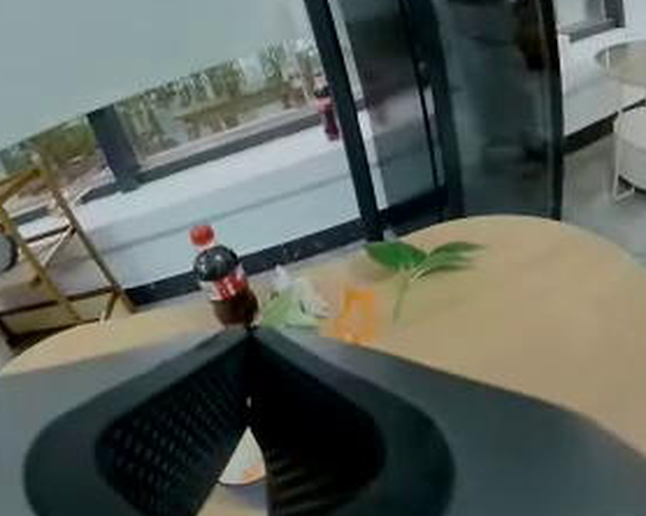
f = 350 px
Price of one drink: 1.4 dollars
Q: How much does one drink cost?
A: 1.4 dollars
Q: Depth ordering question: the point at (x=233, y=208) in front of the point at (x=396, y=119) relative to the camera?
A: No
Q: please estimate depth for the point at (x=140, y=159)
Give it in metres. Roughly is fine.
A: About 1.23 metres
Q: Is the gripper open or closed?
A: The gripper is closed, with its fingertips together.
Q: how far apart the point at (x=396, y=119) and the green leaf sprig at (x=421, y=259)
Give it in metres. Roughly is fine.
A: About 0.49 metres
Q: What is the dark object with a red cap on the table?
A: A bottle of cola
Q: Please report how much more distance separates the camera from the point at (x=131, y=147) than from the green leaf sprig at (x=421, y=259). Give it in metres. Roughly is fine.
A: About 0.68 metres
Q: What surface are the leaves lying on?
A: A light wooden table
